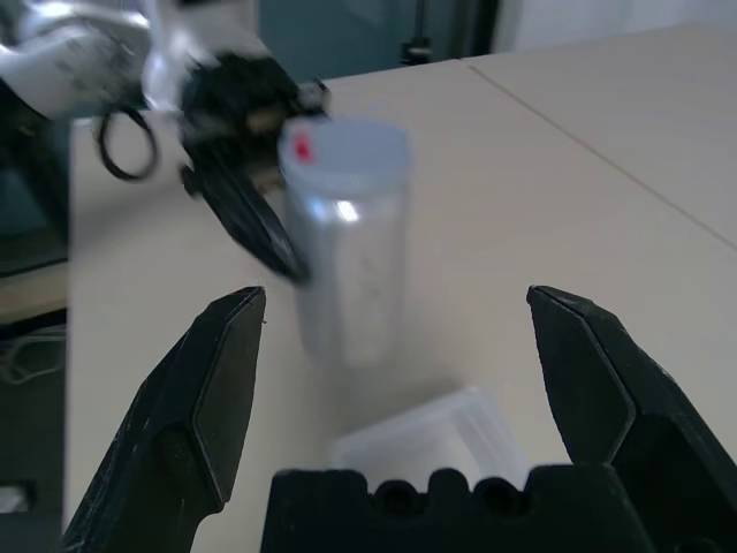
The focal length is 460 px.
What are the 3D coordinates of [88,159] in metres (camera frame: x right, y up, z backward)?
(-0.337, 0.144, -0.564)

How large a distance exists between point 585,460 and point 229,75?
0.684 ft

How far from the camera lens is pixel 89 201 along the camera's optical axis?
1.627 feet

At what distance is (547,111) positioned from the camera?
678 millimetres

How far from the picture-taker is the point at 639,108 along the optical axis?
2.257 ft

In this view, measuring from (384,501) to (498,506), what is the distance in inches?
0.63

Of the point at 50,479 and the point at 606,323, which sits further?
the point at 50,479

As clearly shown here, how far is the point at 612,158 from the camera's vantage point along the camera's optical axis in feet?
1.881

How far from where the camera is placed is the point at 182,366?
0.288 feet

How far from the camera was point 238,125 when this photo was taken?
0.212 m

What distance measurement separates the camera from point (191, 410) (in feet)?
0.256

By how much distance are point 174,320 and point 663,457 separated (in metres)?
0.358

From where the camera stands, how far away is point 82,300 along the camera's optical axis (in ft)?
1.265

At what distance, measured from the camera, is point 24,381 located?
1173 mm

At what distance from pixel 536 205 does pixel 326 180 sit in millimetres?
385

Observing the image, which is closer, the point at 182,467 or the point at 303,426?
the point at 182,467

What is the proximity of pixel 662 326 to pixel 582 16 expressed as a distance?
1.741 metres

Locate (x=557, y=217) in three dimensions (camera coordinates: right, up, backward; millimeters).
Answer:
(213, 62, -484)

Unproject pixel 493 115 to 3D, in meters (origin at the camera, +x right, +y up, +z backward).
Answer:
(0.199, 0.235, -0.669)

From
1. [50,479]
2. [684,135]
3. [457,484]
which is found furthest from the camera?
[50,479]

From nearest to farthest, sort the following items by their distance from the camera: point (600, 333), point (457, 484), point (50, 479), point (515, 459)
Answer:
point (457, 484) < point (600, 333) < point (515, 459) < point (50, 479)

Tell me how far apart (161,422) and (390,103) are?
0.695 metres

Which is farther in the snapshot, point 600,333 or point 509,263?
point 509,263
